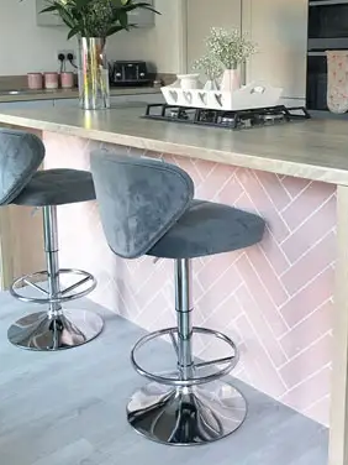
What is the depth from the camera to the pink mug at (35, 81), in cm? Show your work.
Edges: (35, 72), (35, 90)
Real size across the view ~ 13.3 cm
Apparent size = 90 - 72 = 18 px
Focal length ~ 600 px
Distance from the camera = focal length * real size / apparent size = 600 * 13.3 / 18 = 443.3 cm
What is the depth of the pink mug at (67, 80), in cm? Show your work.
Edges: (67, 71), (67, 89)
Real size across the view ~ 13.2 cm
Apparent size = 89 - 71 = 18 px
Distance from the camera = focal length * real size / apparent size = 600 * 13.2 / 18 = 440.0 cm
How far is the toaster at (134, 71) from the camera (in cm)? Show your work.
Edges: (109, 73), (152, 73)
Real size across the view ~ 34.4 cm
Apparent size = 152 - 109 = 43 px
Distance from the camera = focal length * real size / apparent size = 600 * 34.4 / 43 = 480.0 cm
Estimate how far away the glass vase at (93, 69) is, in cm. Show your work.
Edges: (91, 37), (95, 109)
Real size across the view ~ 33.5 cm
Apparent size = sqrt((95 - 91)**2 + (109 - 37)**2) = 72 px
Distance from the camera = focal length * real size / apparent size = 600 * 33.5 / 72 = 279.2 cm
